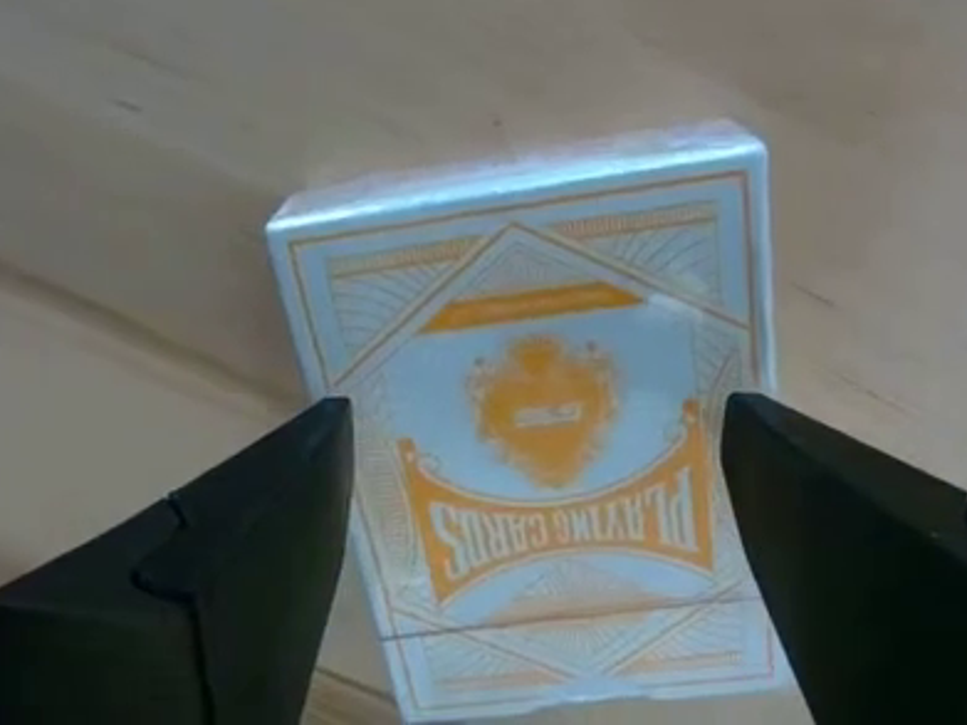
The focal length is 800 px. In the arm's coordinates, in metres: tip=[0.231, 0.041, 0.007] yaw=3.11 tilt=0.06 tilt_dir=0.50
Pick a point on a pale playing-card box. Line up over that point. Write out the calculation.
Pale playing-card box: at (528, 431)
Where the gripper would land: (544, 408)
Offset right in the picture: about -0.002 m
Offset up in the picture: about -0.004 m
Picture right, in the arm's axes = (cos(yaw), sin(yaw)) = (cos(3.11), sin(3.11)) = (-1.000, 0.032)
Picture up, in the arm's axes = (-sin(yaw), cos(yaw)) = (-0.032, -1.000)
Move = offset right * picture right + offset up * picture up = -0.002 * (-1.000, 0.032) + (-0.004) * (-0.032, -1.000) = (0.002, 0.004) m
New position = tip + move = (0.231, 0.041) + (0.002, 0.004) = (0.233, 0.045) m
Distance to move = sqrt(0.002^2 + 0.004^2) = 0.004 m
Already lined up (within 0.02 m)? 0.004 < 0.02, so yes
